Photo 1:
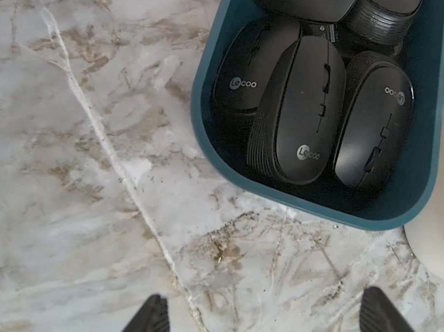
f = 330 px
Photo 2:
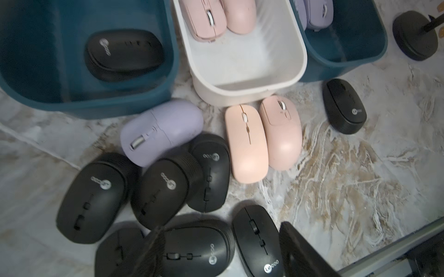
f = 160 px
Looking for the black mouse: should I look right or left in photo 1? right
